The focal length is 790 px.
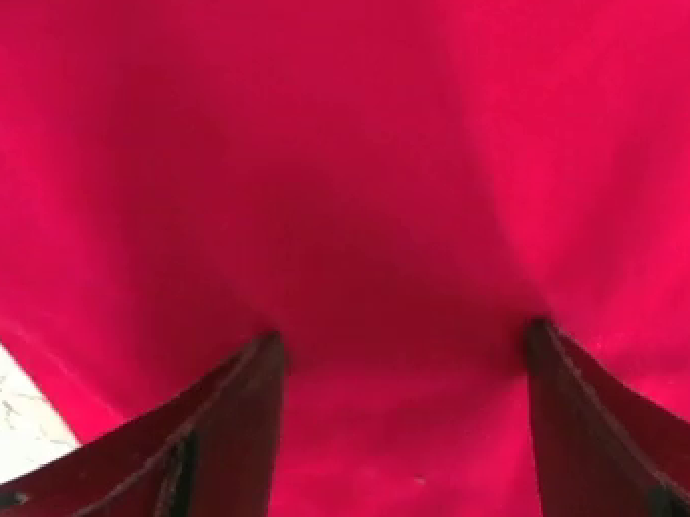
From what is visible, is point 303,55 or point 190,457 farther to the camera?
point 303,55

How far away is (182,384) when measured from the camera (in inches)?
5.97

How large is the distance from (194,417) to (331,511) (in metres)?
0.072

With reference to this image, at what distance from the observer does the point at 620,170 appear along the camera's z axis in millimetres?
131

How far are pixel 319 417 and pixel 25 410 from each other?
0.197 ft

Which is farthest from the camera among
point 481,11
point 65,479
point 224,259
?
point 224,259

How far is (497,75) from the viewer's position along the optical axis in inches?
4.82

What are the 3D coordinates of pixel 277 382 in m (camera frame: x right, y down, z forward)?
(-0.012, 0.022, 0.145)

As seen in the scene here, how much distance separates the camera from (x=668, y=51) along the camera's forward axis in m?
0.122

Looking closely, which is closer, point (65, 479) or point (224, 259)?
point (65, 479)

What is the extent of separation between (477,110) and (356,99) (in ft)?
0.063

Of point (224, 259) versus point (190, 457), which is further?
point (224, 259)

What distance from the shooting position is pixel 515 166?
0.423ft

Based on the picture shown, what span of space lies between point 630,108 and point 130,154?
8.2 cm

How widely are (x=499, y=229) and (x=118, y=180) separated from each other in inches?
2.52

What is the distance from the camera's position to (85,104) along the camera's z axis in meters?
0.127

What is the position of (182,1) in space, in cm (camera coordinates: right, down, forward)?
(-2.4, -3.8, 11.9)

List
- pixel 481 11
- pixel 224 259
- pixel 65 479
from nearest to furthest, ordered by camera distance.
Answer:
pixel 65 479 < pixel 481 11 < pixel 224 259

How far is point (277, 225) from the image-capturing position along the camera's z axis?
0.445 feet

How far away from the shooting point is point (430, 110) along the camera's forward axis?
12.5cm

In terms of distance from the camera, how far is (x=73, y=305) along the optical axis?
0.144 m

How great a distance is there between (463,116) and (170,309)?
2.45 inches

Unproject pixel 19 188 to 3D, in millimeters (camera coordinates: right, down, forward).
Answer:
(-53, -11, 133)
